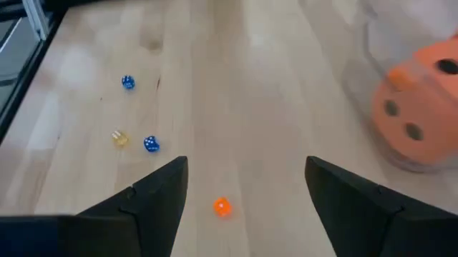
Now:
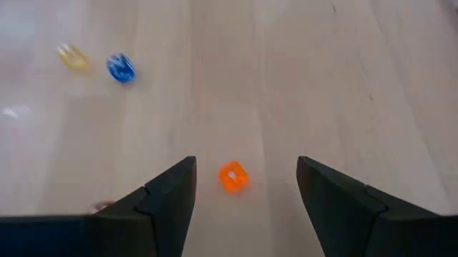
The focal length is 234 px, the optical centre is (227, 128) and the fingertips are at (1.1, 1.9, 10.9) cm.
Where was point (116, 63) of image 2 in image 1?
[149, 142]
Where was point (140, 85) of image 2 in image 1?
[163, 153]
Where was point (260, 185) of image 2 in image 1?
[240, 214]
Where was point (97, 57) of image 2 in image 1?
[135, 137]
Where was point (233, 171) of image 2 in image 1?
[222, 203]
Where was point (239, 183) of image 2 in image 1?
[225, 211]
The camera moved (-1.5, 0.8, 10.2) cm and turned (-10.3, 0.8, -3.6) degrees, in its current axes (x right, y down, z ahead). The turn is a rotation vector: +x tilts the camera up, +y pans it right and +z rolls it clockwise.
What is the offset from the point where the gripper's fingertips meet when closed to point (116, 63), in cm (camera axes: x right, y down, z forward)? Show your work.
Match in image 1: (149, 142)
Lens distortion: small
Corrected for the turn = (149, 142) rotated by (10.3, -0.8, 3.6) degrees = (145, 95)
Disparity in y = 95 - 63 = 32 px
Pixels from centre = 95 - 128 = -33 px
Depth = (focal length * move down - pixels from centre * move ahead) / disparity = (234 * 0.8 - (-33) * 10.2) / 32 = (187.2 - (-336.6)) / 32 = 523.8 / 32 = 16.4 cm
Right of the camera = (x - centre x) * depth / focal length = (116 - 227) * 16.4 / 234 = -7.8 cm
Down from the camera = (y - centre y) * depth / focal length = (63 - 128) * 16.4 / 234 = -4.6 cm
Offset = (right, down, depth) - fingertips = (-7.8, -4.6, 16.4) - (1.1, 1.9, 10.9) = (-8.9, -6.5, 5.5) cm
Would closing now pinch that exact spot? no
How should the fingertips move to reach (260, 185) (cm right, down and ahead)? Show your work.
Match in image 1: (240, 214)
Lens distortion: small
Corrected for the turn = (240, 214) rotated by (10.3, -0.8, 3.6) degrees = (232, 169)
Disparity in x = 232 - 260 = -28 px
Pixels from centre = 232 - 227 = 5 px
Depth = (focal length * move right - pixels from centre * move ahead) / disparity = (234 * (-1.5) - 5 * 10.2) / (-28) = (-351 - 51) / (-28) = -402 / (-28) = 14.4 cm
Right of the camera = (x - centre x) * depth / focal length = (260 - 227) * 14.4 / 234 = 2.0 cm
Down from the camera = (y - centre y) * depth / focal length = (185 - 128) * 14.4 / 234 = 3.5 cm
Offset = (right, down, depth) - fingertips = (2.0, 3.5, 14.4) - (1.1, 1.9, 10.9) = (0.9, 1.6, 3.5) cm
Would closing now pinch that exact spot? no
